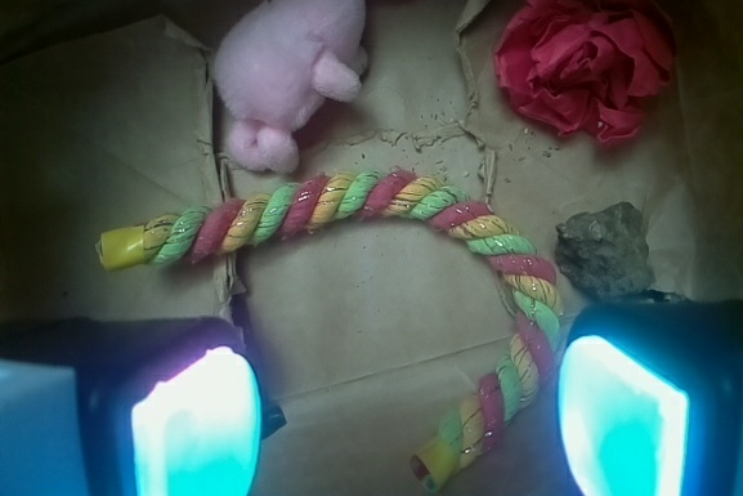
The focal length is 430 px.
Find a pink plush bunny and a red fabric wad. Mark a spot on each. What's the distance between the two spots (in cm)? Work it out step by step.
Pink plush bunny: at (289, 56), depth ≈ 13.9 cm
Red fabric wad: at (587, 61), depth ≈ 13.6 cm
Gap in the image plane ≈ 9.8 cm
Depth gap = 13.9 − 13.6 = 0.3 cm
Distance = √(gap in the image plane² + depth gap²) = √(9.8² + 0.3²) = 9.8 cm
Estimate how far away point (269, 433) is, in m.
0.16
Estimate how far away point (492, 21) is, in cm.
17.0
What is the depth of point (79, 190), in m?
0.16
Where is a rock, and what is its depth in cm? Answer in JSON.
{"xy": [607, 251], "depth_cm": 14.6}
